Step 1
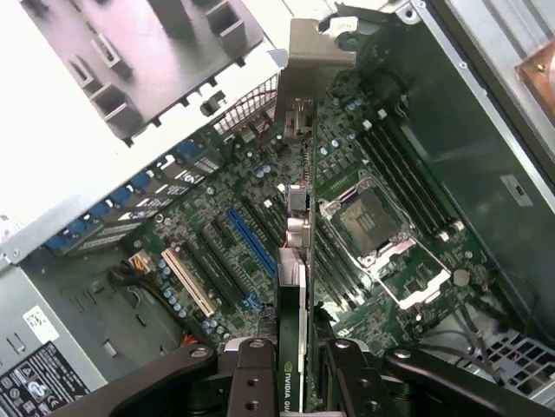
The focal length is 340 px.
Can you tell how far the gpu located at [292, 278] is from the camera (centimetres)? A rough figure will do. 14
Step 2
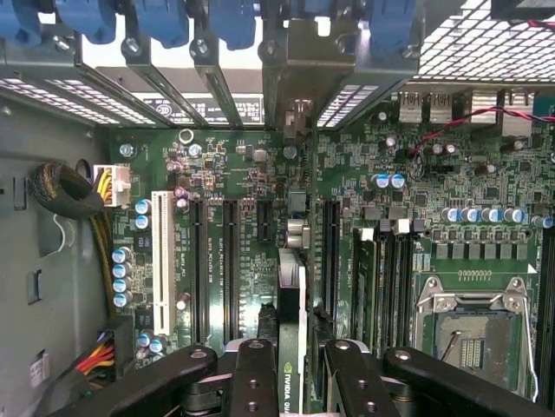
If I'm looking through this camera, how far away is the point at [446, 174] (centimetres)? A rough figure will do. 21
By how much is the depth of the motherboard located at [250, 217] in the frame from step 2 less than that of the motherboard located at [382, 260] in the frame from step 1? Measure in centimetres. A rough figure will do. 16
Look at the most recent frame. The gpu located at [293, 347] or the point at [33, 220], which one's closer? gpu located at [293, 347]
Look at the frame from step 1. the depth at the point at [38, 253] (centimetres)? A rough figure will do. 26
